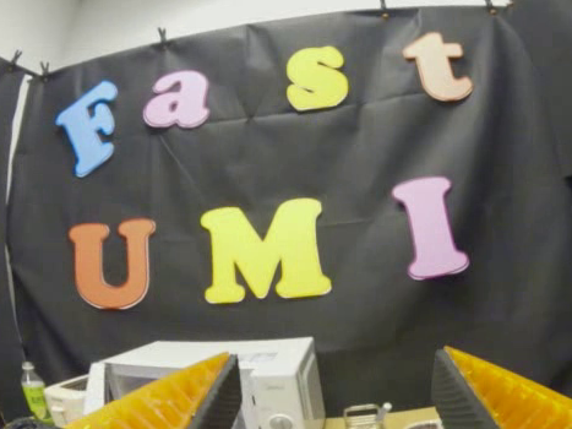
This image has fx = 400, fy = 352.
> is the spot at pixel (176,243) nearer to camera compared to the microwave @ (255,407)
no
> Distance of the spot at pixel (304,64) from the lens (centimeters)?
Estimated at 116 centimeters.
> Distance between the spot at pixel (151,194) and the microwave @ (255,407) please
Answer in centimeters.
Straight line: 78 centimeters.
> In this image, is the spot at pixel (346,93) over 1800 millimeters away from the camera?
no
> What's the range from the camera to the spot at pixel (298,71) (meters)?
Approximately 1.16 meters.
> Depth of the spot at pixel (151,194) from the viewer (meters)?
It's 1.15 meters away.
